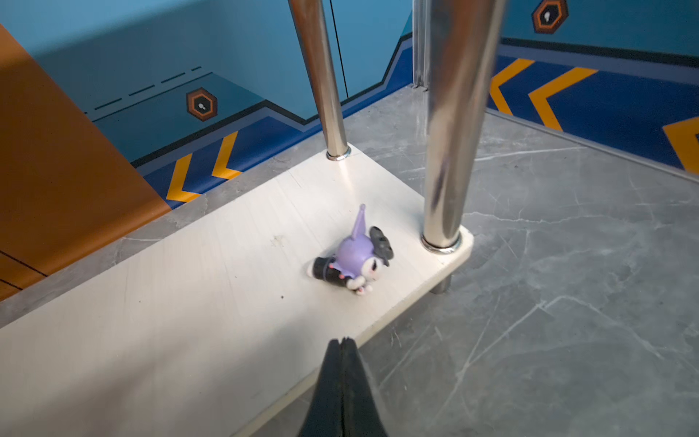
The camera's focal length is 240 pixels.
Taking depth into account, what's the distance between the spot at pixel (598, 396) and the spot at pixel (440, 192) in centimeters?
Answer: The Euclidean distance from the spot at pixel (598, 396) to the spot at pixel (440, 192) measures 17.1 cm.
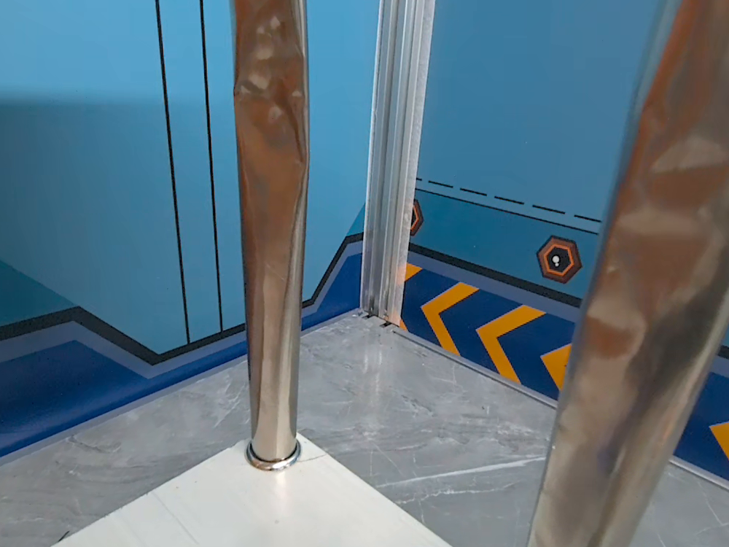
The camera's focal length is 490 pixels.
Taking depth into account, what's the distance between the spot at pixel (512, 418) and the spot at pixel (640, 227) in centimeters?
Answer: The Euclidean distance from the spot at pixel (512, 418) to the spot at pixel (640, 227) measures 34.7 cm.
